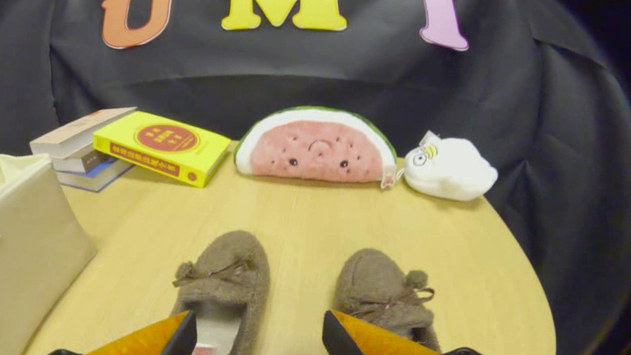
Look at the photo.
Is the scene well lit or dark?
The table is brightly lit, and the things on it are easy to make out.
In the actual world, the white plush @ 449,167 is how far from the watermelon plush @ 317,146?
around 25.4 centimetres
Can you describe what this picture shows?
A light wooden table holds a pair of brown slippers, a watermelon plush, a white plush, some books and a pale bin, with colourful letters on a black backdrop behind and gripper fingers at the bottom edge.
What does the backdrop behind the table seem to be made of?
Black fabric
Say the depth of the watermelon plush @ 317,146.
around 45.6 centimetres
